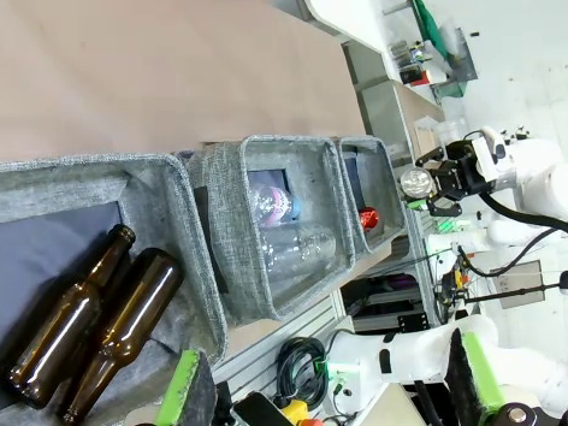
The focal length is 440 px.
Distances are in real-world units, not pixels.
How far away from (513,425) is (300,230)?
0.65 metres

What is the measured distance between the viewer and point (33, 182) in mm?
343

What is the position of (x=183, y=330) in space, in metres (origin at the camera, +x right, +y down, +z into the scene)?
(-0.110, 0.129, 0.461)

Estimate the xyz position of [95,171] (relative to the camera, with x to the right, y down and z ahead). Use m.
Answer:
(-0.179, -0.041, 0.390)

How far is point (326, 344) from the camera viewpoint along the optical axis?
1.00 m

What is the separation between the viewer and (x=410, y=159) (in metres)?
1.95

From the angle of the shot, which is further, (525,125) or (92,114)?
(525,125)

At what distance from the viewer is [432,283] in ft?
6.58

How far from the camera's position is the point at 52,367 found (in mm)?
311

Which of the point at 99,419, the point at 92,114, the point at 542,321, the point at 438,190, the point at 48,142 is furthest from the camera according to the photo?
the point at 542,321

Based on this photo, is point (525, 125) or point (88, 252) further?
point (525, 125)

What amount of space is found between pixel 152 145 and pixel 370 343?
684 millimetres

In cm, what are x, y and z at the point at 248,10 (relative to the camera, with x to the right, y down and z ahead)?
(-6.3, -39.1, 77.9)

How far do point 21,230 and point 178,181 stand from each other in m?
0.17

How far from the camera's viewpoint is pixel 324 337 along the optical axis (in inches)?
39.68

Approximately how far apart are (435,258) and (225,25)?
1.65m

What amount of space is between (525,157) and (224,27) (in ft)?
1.98

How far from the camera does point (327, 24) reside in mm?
1127

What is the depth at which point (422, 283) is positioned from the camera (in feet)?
6.57

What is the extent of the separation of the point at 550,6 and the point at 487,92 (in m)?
1.06

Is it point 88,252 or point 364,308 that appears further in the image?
point 364,308

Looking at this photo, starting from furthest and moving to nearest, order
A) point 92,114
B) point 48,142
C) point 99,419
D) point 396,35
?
point 396,35 → point 92,114 → point 48,142 → point 99,419

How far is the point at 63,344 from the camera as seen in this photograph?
32.2 cm
